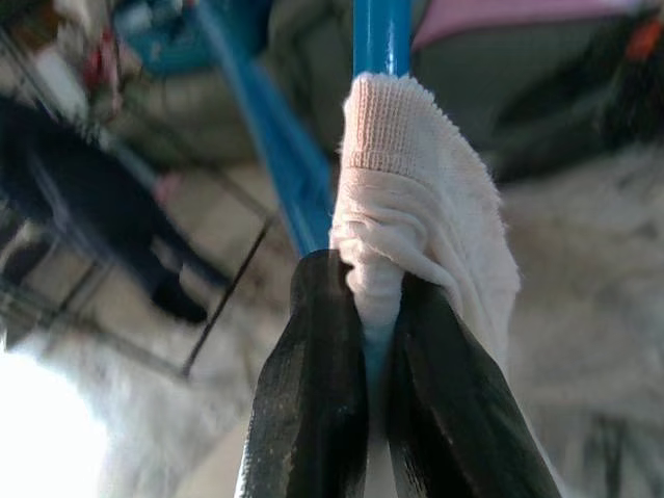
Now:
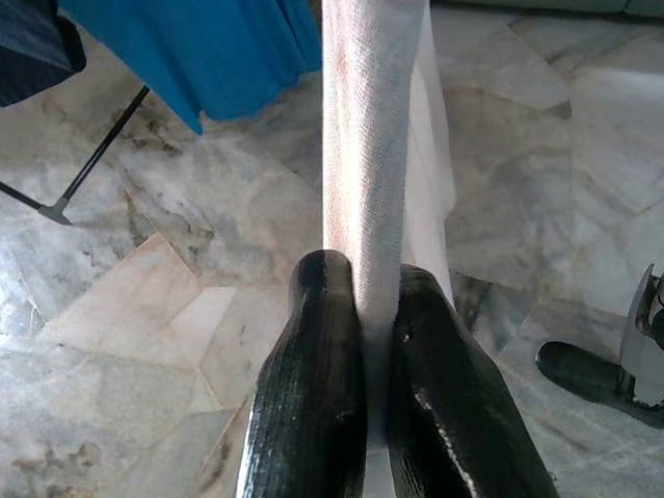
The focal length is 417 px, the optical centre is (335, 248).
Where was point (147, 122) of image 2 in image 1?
[254, 279]
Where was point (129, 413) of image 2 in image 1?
out of view
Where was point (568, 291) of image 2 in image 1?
out of view
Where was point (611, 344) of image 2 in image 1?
out of view
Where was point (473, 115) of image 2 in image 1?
[557, 245]
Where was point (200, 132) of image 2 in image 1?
hidden
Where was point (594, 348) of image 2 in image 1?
out of view
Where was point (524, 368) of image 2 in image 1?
out of view
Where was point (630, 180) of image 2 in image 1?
out of view
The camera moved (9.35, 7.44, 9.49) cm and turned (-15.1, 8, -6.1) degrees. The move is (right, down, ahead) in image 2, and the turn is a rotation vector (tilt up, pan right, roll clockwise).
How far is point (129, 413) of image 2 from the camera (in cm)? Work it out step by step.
Match in image 1: out of view, so can't triangulate
Depth ≈ 78.6 cm
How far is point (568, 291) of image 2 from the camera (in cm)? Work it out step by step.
Match in image 1: out of view, so can't triangulate
Depth ≈ 73.2 cm
